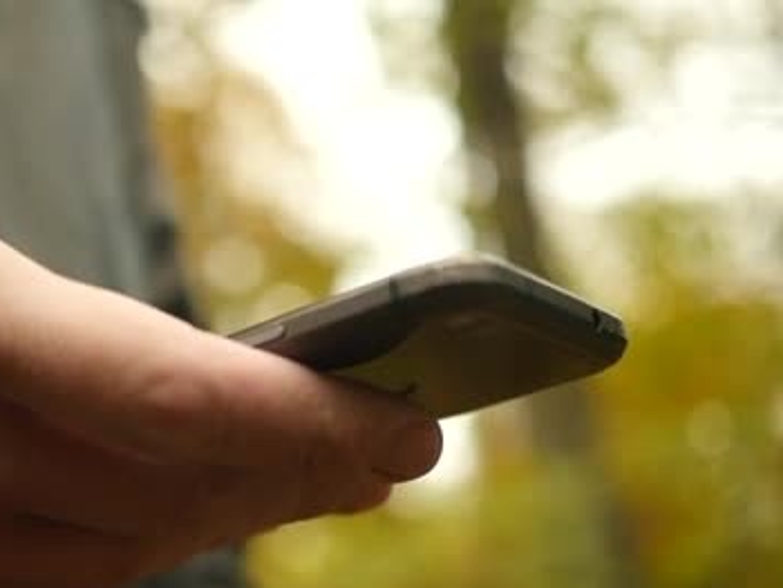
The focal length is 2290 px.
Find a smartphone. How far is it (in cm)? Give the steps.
Position in the image: (448, 336)
Edge pixels: (233, 336), (623, 336)
Size in pixels = 623 - 233 = 390 px
True size ≈ 8.0 cm
Depth = focal length × true size / size in pixels = 2290 × 8.0 / 390 = 47.0 cm
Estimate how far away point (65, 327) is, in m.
0.461
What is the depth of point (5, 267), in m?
0.474
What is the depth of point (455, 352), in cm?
47.6
